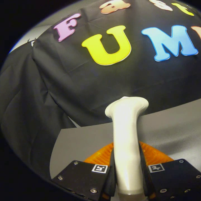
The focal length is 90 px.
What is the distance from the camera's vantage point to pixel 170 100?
23.50 inches

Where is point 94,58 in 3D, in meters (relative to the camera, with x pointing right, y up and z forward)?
(-0.061, 0.332, 0.572)

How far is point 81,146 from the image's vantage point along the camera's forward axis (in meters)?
0.204

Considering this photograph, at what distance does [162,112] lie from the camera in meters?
0.162

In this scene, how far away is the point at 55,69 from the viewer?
0.606m

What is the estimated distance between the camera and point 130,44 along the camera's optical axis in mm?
476

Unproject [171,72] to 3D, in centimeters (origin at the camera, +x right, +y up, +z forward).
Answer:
(48.0, 24.7, 47.6)

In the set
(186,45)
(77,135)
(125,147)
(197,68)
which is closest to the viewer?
(125,147)

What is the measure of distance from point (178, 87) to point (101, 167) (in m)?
0.767

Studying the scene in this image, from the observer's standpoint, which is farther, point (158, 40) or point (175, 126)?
point (158, 40)

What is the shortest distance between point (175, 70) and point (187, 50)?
22.4 centimetres

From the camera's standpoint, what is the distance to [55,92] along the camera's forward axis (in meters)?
0.680

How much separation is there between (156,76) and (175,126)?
1.812ft

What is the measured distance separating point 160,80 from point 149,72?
108 millimetres

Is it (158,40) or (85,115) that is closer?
(158,40)

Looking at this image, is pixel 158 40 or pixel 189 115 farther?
pixel 158 40

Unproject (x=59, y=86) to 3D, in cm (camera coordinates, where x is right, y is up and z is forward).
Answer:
(-32.8, 12.2, 66.3)

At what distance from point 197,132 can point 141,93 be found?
0.595 metres

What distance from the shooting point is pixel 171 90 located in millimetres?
548

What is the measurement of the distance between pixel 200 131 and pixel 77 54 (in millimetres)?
738

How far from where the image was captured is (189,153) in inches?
2.57

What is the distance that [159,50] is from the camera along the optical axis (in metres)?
0.423

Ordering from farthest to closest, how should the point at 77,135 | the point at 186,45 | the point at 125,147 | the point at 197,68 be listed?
the point at 197,68
the point at 186,45
the point at 77,135
the point at 125,147
